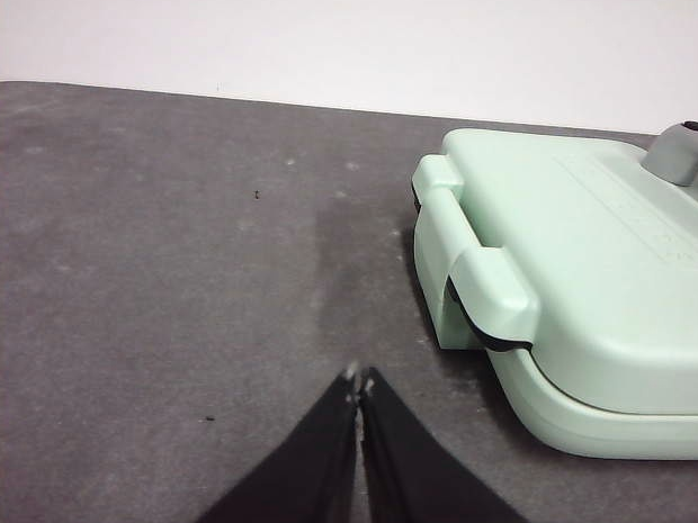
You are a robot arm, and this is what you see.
| the spot at pixel (x=405, y=400) distance from viewpoint | 0.272 metres |
| measured depth of the spot at pixel (x=233, y=386) | 0.268 metres |
| less depth (the spot at pixel (x=74, y=359) vs the spot at pixel (x=316, y=322)) | The spot at pixel (x=74, y=359) |
| nearer item, the spot at pixel (x=3, y=434) vs the spot at pixel (x=152, y=292) | The spot at pixel (x=3, y=434) |
| depth of the spot at pixel (x=436, y=189) | 0.326 metres |
| 3D distance between the spot at pixel (x=152, y=292) and the spot at pixel (x=405, y=400) | 0.171 metres |
